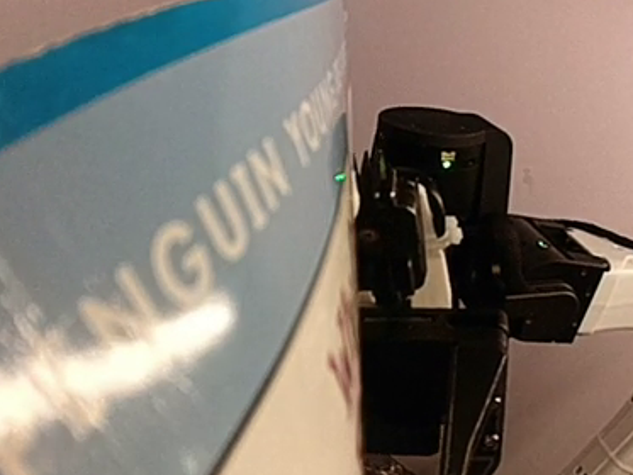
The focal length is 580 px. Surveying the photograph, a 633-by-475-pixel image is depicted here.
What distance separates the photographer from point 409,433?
0.818 feet

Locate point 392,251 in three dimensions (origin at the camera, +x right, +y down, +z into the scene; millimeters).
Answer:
(27, 5, 204)

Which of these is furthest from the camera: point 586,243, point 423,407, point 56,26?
point 56,26

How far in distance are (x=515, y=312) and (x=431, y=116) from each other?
0.114 m

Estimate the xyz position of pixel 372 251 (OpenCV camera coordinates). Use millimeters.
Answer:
(20, 5, 206)

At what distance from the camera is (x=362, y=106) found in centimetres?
78.6

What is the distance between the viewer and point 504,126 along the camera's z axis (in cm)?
71.2

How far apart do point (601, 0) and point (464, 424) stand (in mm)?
655

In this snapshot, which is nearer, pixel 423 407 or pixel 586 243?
pixel 423 407

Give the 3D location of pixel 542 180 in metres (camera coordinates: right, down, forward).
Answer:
(0.285, -0.074, 0.699)

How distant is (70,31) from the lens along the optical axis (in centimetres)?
64.1

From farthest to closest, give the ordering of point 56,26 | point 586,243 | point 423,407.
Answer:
point 56,26
point 586,243
point 423,407

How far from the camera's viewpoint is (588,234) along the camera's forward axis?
1.180 ft

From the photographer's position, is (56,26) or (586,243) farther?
(56,26)

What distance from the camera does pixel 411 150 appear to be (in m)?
0.270

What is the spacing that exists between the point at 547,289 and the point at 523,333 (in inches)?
1.09

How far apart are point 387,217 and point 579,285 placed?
0.182m

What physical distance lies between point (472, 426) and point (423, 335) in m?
0.043

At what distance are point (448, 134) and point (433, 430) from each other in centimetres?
14.0

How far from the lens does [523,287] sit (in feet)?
0.983

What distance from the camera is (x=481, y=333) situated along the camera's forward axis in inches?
9.00

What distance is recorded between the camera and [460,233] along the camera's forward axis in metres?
0.300
